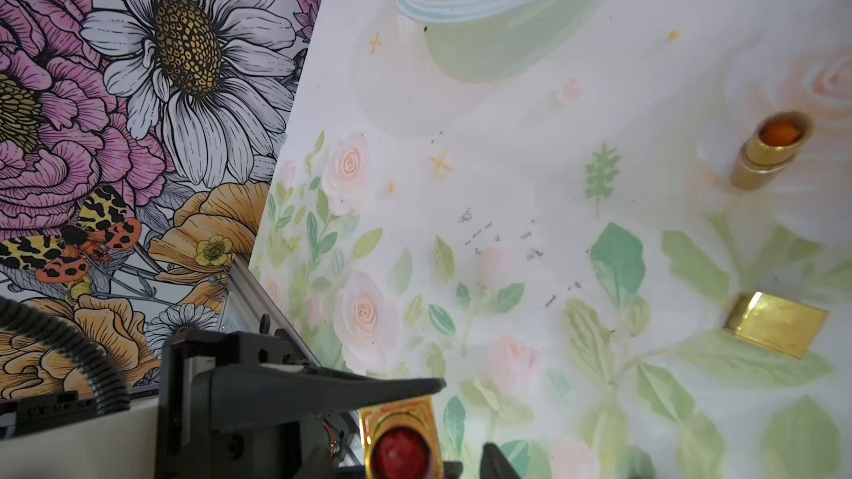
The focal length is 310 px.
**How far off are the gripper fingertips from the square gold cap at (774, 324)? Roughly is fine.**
Something like 22 centimetres.

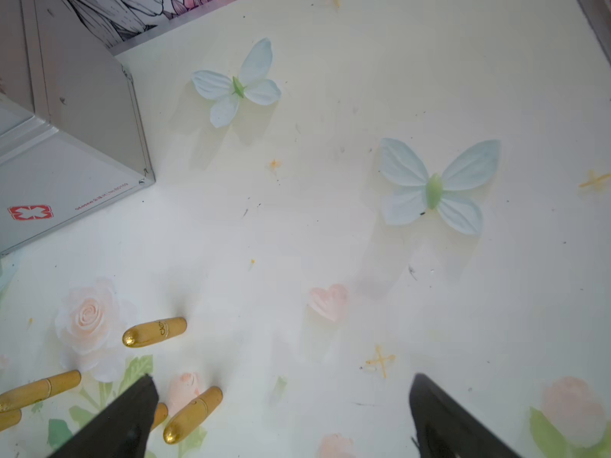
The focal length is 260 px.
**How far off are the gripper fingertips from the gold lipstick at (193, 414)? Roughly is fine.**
Something like 16 centimetres.

